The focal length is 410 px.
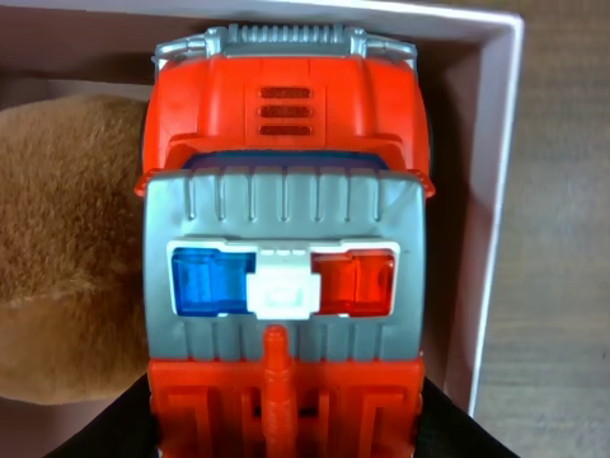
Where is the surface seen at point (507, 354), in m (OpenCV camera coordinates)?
(0.092, 0.057, 0.192)

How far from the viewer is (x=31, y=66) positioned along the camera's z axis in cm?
14.1

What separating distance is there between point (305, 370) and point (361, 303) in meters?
0.014

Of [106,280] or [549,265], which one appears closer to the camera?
[106,280]

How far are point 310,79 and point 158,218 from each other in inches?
1.38

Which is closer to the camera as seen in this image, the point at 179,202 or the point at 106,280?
the point at 179,202

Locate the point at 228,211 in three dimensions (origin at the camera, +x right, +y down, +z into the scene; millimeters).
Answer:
(-11, -3, 61)

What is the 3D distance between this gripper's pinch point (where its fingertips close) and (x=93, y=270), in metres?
0.052

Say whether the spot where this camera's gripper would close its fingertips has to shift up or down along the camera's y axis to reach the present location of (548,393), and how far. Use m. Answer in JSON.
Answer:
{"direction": "down", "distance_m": 0.042}

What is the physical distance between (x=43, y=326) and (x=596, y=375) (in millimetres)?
226

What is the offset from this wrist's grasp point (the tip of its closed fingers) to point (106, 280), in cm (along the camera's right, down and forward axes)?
(-4.3, -2.2, 0.2)

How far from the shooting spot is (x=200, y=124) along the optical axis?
0.070 metres

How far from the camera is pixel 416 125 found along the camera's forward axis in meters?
0.074

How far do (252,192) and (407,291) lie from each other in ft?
0.091

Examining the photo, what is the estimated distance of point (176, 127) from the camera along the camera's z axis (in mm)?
70

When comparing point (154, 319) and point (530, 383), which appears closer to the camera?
point (154, 319)

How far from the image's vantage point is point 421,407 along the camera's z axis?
2.79 inches

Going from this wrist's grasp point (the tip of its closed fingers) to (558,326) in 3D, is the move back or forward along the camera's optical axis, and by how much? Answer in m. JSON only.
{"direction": "forward", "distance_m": 0.097}

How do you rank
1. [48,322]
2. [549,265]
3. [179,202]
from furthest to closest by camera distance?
[549,265] → [48,322] → [179,202]

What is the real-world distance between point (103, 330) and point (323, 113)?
2.90 inches

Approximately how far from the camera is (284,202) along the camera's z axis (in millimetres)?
61

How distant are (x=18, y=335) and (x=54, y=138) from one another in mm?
47

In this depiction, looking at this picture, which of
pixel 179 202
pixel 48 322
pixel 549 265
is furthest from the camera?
pixel 549 265

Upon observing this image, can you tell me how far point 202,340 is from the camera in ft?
0.210

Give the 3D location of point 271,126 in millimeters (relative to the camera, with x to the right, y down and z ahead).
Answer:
(-6, -17, 70)

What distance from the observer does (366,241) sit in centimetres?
6.2

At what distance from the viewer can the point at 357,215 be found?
0.204 ft
